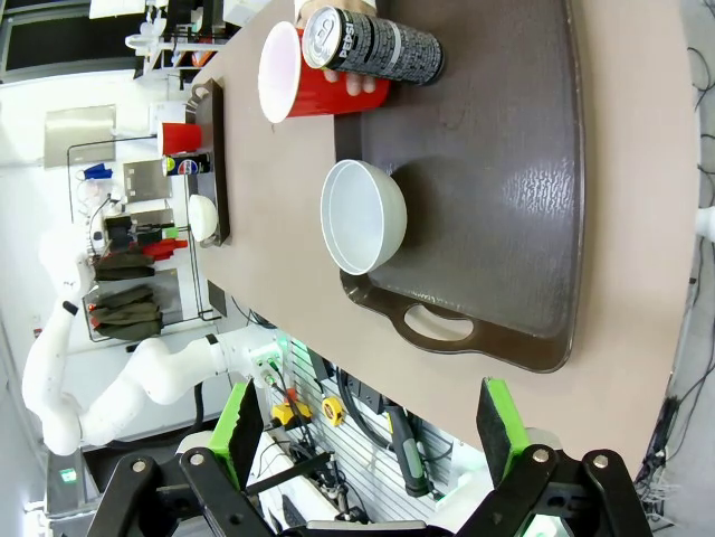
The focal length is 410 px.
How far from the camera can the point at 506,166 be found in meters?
0.298

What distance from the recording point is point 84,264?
30.62 inches

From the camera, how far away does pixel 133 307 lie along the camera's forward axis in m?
3.599

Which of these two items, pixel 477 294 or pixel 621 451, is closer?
pixel 621 451

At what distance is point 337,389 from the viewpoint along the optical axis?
0.858 m

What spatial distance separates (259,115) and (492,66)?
1.567ft

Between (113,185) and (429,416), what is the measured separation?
13.302 feet

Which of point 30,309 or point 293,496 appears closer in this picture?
point 293,496

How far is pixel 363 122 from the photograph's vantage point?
1.412 ft

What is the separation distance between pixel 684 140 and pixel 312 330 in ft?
1.807

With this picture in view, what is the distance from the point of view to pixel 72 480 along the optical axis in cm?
271.8

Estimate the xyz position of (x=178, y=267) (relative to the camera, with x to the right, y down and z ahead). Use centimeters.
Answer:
(-204.6, -10.3, 418.0)

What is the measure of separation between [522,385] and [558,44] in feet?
0.906

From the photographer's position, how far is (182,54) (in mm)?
2582

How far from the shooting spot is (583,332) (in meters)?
0.269

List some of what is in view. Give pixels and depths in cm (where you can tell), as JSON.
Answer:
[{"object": "red cup", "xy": [307, 76]}, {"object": "can", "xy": [374, 43], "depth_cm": 27.6}, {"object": "pale bowl", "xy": [363, 216], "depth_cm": 44.0}]

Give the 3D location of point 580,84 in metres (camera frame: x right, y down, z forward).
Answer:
(0.145, -0.129, 0.223)

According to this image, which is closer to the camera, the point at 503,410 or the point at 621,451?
the point at 503,410
